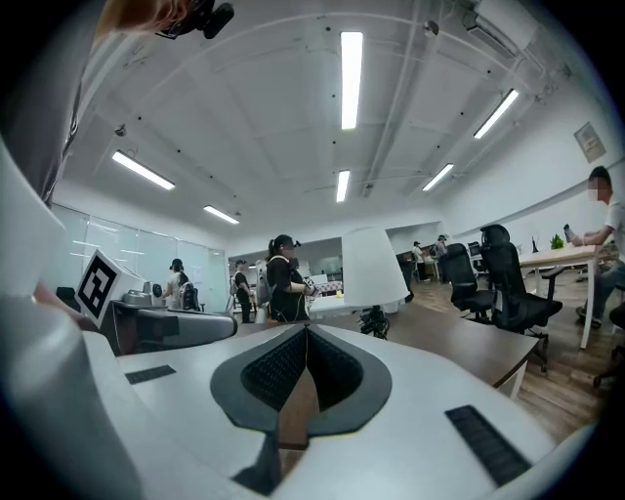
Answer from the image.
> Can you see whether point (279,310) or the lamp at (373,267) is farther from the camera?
point (279,310)
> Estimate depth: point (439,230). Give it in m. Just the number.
4.100
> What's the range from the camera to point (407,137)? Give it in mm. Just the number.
2264
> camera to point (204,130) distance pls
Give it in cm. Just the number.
170.9
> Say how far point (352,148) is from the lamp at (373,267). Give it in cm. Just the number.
330.8
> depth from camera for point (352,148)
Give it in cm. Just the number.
269.8
